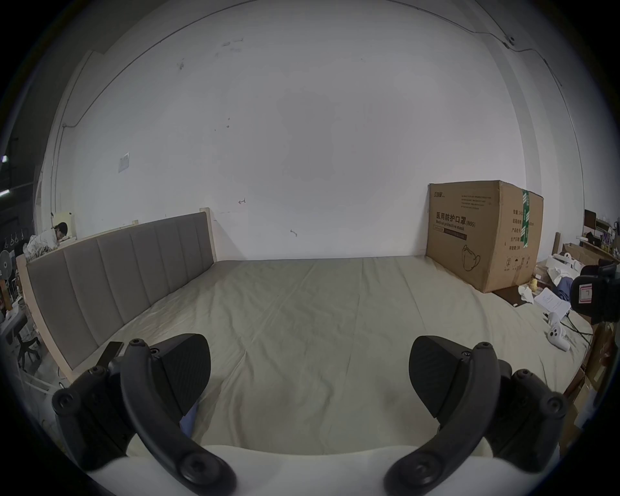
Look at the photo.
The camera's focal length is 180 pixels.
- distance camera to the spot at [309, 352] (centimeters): 42
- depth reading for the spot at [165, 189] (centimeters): 111
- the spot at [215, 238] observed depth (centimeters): 120
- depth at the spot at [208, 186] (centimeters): 110
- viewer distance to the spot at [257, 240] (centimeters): 119
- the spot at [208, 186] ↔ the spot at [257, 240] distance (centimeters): 52
